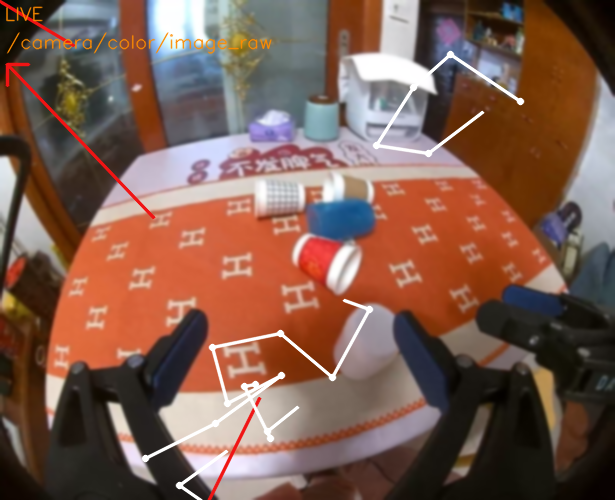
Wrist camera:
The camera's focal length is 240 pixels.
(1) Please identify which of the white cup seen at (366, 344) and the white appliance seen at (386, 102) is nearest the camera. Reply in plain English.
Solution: Of the white cup seen at (366, 344) and the white appliance seen at (386, 102), nearest the camera position is the white cup.
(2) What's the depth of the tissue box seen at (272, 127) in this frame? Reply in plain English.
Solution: Seen from the camera, the tissue box seen at (272, 127) lies at a depth of 67.8 cm.
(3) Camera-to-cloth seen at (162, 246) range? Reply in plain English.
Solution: Along the camera's viewing axis, the cloth seen at (162, 246) is 39.2 cm out.
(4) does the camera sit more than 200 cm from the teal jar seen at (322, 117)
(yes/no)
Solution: no
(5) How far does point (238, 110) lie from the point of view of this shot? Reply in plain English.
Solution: Point (238, 110) appears at a camera distance of 74.9 cm.
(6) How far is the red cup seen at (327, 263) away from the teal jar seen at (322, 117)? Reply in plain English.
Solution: From the red cup seen at (327, 263) to the teal jar seen at (322, 117) it is 54.0 cm.
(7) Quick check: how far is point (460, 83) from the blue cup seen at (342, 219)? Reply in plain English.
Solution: The Euclidean distance from point (460, 83) to the blue cup seen at (342, 219) measures 247.9 cm.
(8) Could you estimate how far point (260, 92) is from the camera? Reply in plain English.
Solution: The estimated depth of point (260, 92) from the camera is 72.7 cm.
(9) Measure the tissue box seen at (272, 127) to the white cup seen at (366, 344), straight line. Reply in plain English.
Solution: The tissue box seen at (272, 127) and the white cup seen at (366, 344) sit about 68.0 cm from each other.
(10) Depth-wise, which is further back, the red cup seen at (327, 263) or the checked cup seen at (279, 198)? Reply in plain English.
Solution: Between the red cup seen at (327, 263) and the checked cup seen at (279, 198), the one lying at greater depth is the checked cup.
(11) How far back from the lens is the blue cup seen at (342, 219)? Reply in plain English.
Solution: Along the camera's viewing axis, the blue cup seen at (342, 219) is 37.5 cm out.
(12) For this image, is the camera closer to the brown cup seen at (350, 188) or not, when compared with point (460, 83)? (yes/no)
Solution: yes
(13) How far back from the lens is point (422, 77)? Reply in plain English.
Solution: From the viewpoint of this photo, point (422, 77) is 57.0 cm away.
